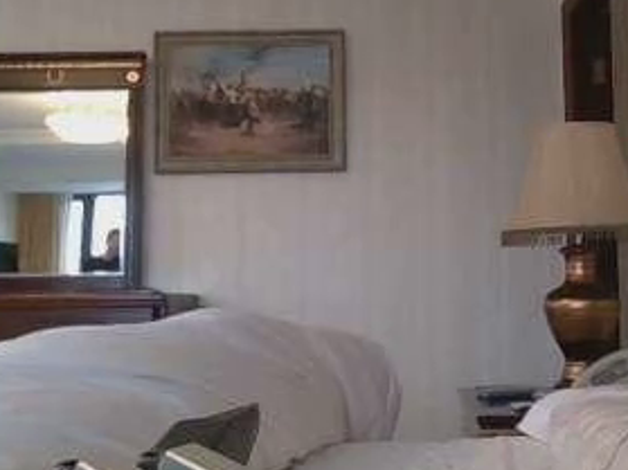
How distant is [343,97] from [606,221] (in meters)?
1.731

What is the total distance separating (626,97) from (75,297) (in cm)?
201.3

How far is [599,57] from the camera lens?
343.5 centimetres

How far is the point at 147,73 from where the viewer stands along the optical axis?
376.4 cm

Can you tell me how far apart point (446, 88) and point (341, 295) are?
96.8 centimetres

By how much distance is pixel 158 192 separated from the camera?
373.4 centimetres

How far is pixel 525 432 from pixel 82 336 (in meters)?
0.874

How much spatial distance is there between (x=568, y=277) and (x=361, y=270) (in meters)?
1.398

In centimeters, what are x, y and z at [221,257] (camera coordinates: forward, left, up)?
(369.1, 36.4, -9.0)

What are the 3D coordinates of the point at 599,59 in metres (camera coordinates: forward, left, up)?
(3.435, -1.153, 0.711)

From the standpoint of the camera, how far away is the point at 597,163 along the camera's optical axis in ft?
7.324

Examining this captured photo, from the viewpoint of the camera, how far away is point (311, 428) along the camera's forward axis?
4.972 feet

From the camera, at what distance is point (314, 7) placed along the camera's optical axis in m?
3.726

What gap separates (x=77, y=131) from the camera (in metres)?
3.755

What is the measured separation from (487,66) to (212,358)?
264.3cm

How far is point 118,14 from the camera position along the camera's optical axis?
3.798 m

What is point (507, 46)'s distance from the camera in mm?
3639

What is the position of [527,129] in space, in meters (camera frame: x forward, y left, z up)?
(3.608, -0.897, 0.444)
